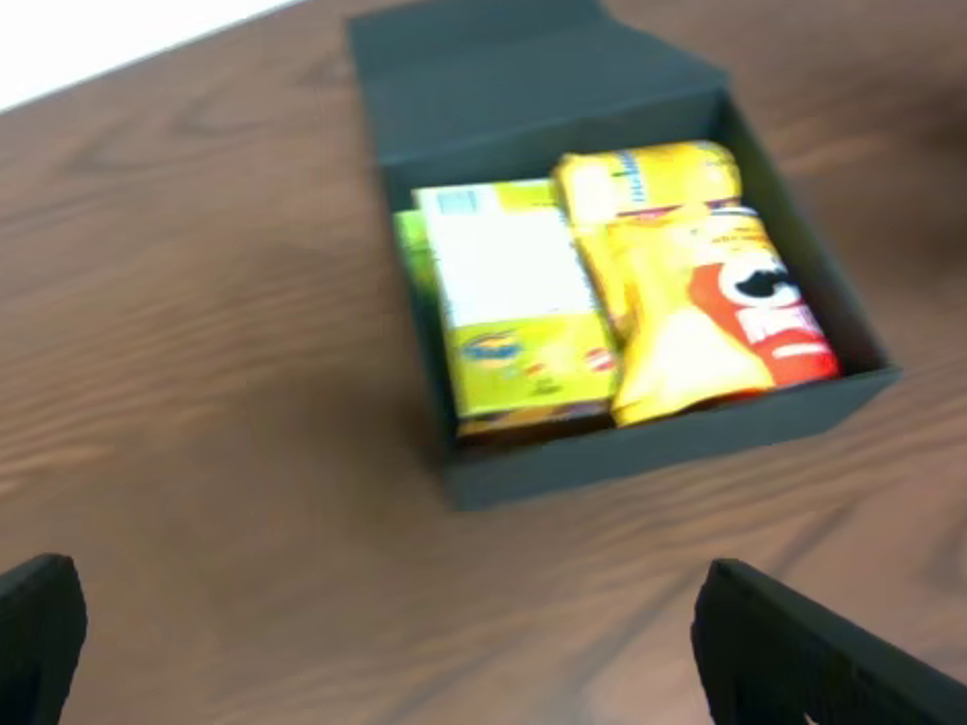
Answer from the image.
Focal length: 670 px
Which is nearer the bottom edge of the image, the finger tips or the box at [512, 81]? The finger tips are closer to the bottom edge than the box at [512, 81].
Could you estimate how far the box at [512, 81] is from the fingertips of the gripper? 40.0cm in a straight line.
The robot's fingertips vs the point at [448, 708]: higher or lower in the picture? The robot's fingertips are higher in the picture.
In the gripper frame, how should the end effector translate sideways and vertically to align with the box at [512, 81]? You'd move 8.1cm to the right and 4.3cm up.
